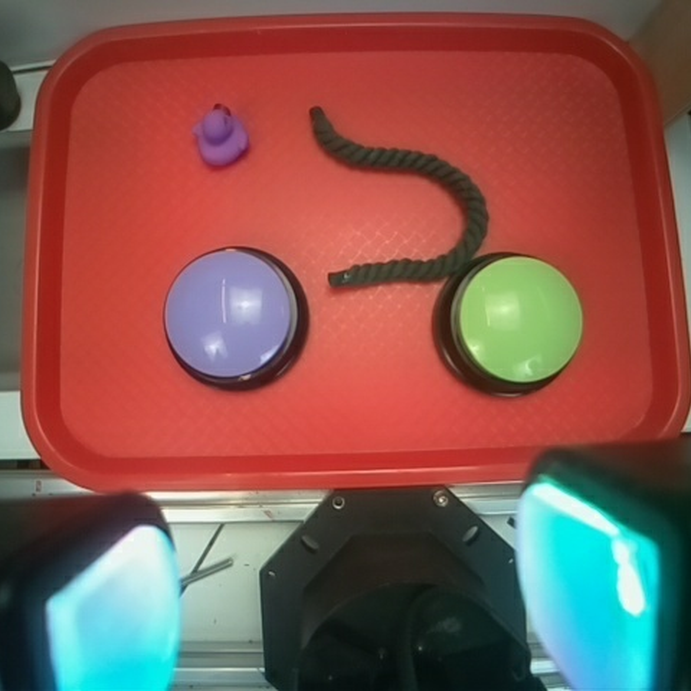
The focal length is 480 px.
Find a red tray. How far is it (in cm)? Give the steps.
Pixel: (347, 434)
Edges: (26, 262), (677, 240)
Size in pixels = sqrt((677 - 26)^2 + (262 - 240)^2) = 651 px
Actual size ≈ 40.5 cm
Distance = focal length * actual size / size in pixels = 480 * 40.5 / 651 = 29.9 cm
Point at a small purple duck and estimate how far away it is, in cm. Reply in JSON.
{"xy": [220, 137], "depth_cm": 28.1}
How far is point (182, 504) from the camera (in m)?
0.28
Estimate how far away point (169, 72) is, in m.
0.30
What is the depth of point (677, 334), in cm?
28.2
